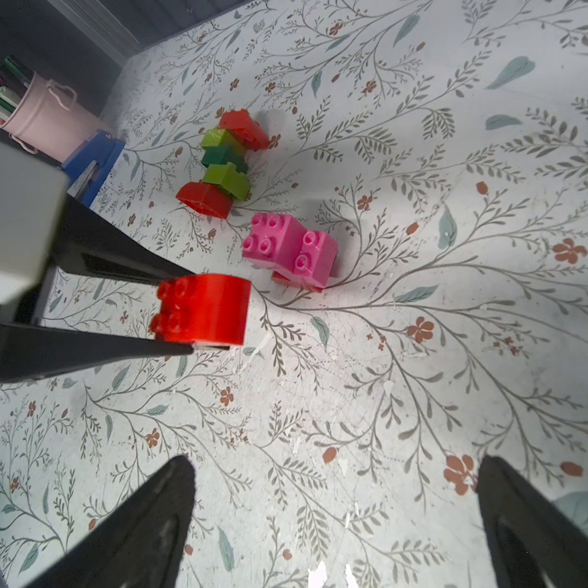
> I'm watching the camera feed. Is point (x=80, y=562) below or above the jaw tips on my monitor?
below
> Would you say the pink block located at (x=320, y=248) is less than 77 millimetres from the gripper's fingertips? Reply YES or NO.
NO
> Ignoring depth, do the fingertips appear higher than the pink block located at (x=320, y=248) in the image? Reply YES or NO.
NO
